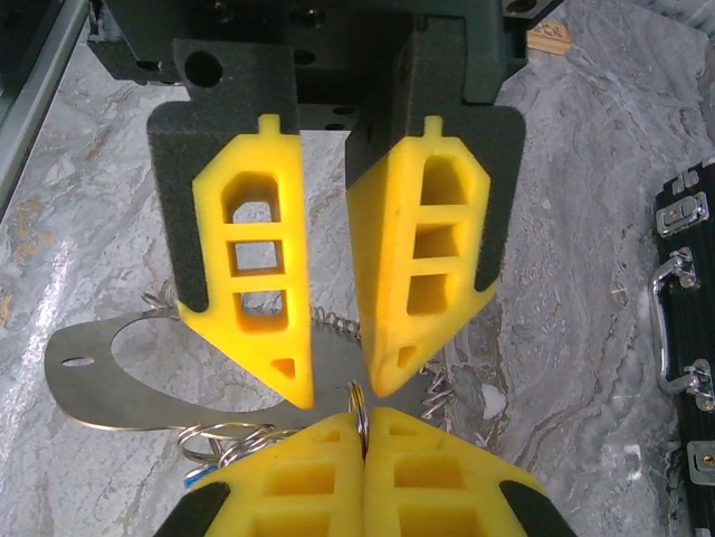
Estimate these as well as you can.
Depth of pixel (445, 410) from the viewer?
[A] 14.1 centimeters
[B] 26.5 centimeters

B

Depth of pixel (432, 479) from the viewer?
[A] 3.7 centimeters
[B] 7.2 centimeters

B

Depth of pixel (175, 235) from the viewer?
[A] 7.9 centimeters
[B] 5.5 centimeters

A

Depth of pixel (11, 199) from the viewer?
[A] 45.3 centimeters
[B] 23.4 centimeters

B

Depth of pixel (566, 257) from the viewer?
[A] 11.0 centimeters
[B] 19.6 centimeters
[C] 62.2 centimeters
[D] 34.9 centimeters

D

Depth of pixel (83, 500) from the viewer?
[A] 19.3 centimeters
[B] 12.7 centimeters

A

